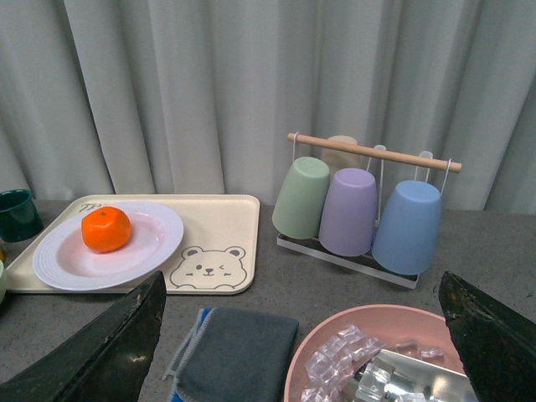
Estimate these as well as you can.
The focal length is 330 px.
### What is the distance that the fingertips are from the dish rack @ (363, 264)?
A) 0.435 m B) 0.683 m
A

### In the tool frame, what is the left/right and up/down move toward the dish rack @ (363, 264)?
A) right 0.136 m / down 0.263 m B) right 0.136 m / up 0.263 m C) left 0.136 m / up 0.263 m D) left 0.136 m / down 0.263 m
A

